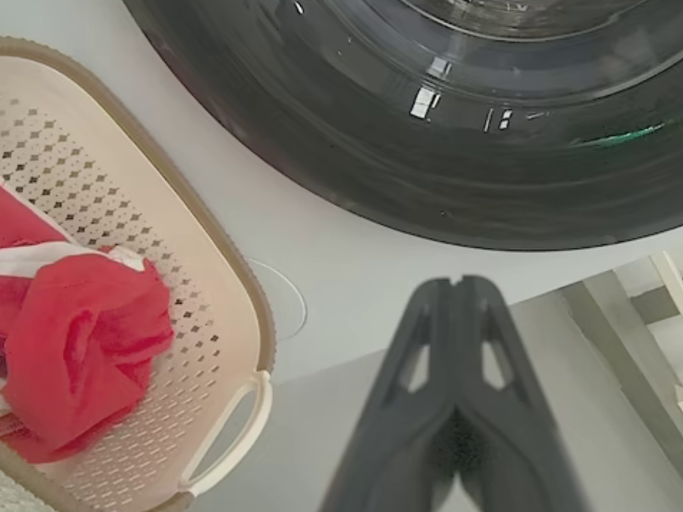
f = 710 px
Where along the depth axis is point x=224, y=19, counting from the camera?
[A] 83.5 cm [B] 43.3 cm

B

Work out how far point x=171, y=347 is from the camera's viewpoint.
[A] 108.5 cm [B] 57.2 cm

B

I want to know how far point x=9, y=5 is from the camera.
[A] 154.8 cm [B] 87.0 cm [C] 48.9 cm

C

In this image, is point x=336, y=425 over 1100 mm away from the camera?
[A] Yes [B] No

B

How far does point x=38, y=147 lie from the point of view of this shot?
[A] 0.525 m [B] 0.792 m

A

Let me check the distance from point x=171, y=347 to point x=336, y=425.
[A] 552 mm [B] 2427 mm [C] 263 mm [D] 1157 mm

C

